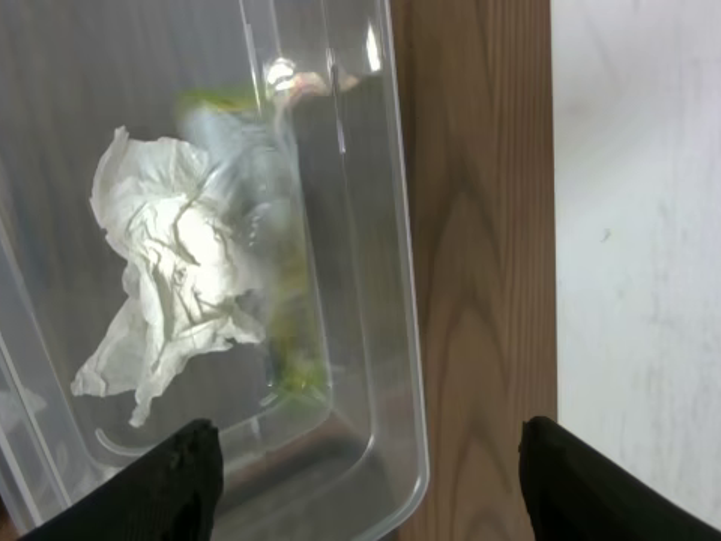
**Question:** I want to know how far the surface at <177, 483> is from the camera.
**Answer:** 8.3 cm

**Question:** What is the true 3D distance from the surface at <546, 341> to the surface at <122, 247>?
**Answer:** 34.0 cm

**Question:** How far is the surface at <0, 423> from where the picture was taken?
**Answer:** 20.2 cm

**Question:** Is the surface at <546, 341> further away from the camera than the surface at <293, 326>? (yes/no)
**Answer:** yes

**Question:** The surface at <667, 235> is less than 10 cm from camera, true? (yes/no)
**Answer:** no

**Question:** what is distance between the surface at <667, 235> and the surface at <177, 483>
**Answer:** 34.0 cm

**Question:** dist the surface at <454, 113> to the surface at <0, 423>?
**Answer:** 28.5 cm

**Question:** depth check: the surface at <454, 113> vs the surface at <122, 247>, which is farther
**Answer:** the surface at <454, 113>

